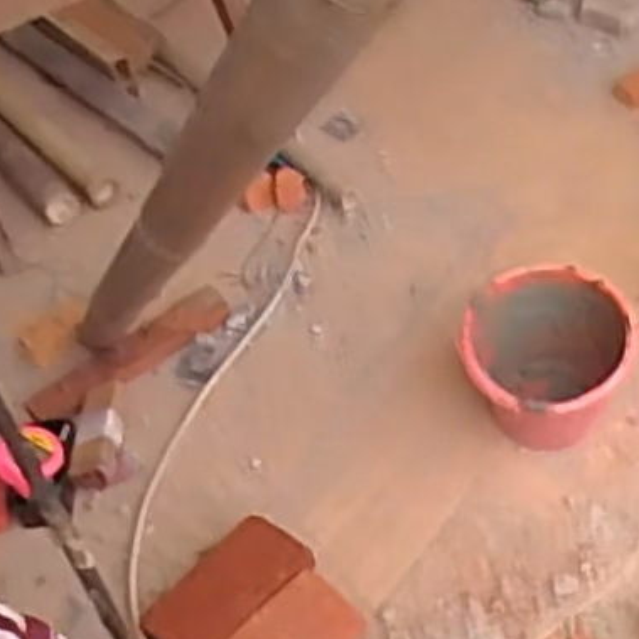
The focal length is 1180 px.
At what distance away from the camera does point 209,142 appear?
0.753 m

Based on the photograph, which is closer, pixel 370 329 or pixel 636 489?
pixel 636 489

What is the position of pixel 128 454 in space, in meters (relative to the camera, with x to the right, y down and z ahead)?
(-0.280, 0.200, 1.806)

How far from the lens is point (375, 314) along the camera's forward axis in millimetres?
1969

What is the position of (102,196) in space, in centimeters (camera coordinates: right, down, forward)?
(-43.1, -24.7, 242.5)

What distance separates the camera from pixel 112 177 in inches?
96.56

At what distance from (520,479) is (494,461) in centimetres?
5.1

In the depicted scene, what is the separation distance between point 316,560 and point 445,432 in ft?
1.111

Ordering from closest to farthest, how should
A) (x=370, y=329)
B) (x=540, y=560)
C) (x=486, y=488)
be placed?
(x=540, y=560)
(x=486, y=488)
(x=370, y=329)

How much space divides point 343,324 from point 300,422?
176 mm

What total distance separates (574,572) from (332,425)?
1.612 ft

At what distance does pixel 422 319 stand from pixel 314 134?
64.6 cm

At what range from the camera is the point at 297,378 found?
1.934 meters

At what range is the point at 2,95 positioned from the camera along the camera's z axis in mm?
2544

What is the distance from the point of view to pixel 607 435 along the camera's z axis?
5.579ft

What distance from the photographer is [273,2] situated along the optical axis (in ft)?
1.812

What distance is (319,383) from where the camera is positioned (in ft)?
6.305

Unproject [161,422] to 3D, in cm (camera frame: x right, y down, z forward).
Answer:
(-24.6, 16.1, 190.6)

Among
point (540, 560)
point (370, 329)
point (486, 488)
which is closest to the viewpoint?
point (540, 560)

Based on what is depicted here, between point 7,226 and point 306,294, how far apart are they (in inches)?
23.43

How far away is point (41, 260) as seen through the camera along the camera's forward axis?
7.328 ft

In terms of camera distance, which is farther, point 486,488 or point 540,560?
point 486,488
